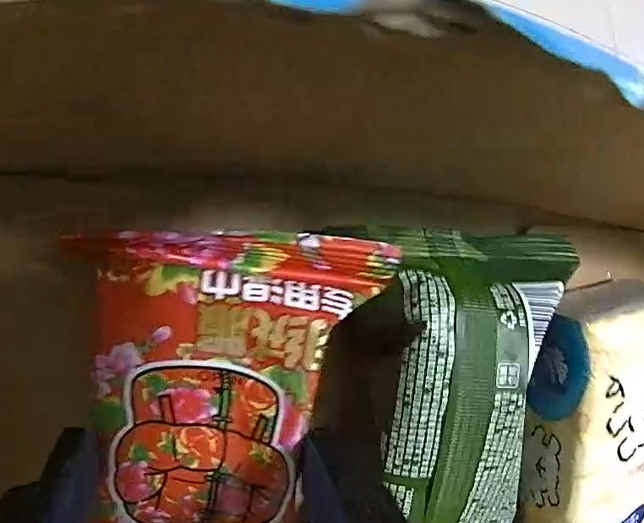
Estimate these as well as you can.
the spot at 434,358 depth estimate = 12.2 cm.
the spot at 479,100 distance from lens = 6.3 cm.
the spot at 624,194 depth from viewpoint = 11.8 cm.
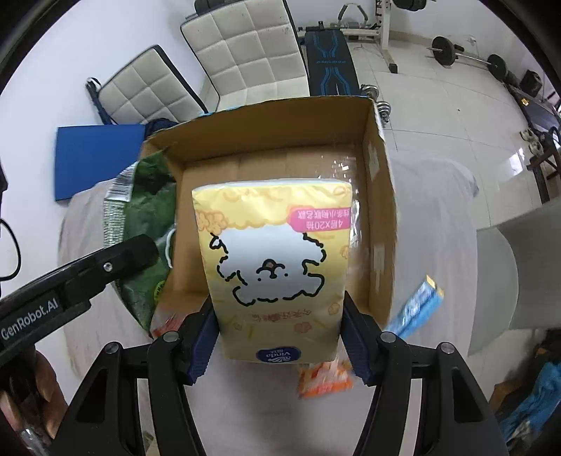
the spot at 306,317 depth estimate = 8.5 cm.
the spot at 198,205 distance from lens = 7.7 cm.
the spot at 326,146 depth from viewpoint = 30.4 cm.
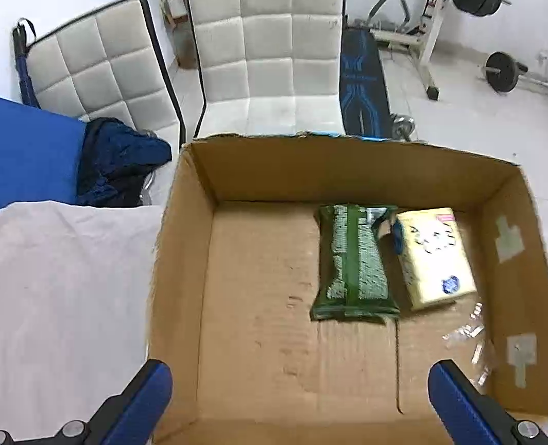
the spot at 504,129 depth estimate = 138.3 cm.
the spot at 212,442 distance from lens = 18.5 cm.
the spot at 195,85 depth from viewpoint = 154.6 cm.
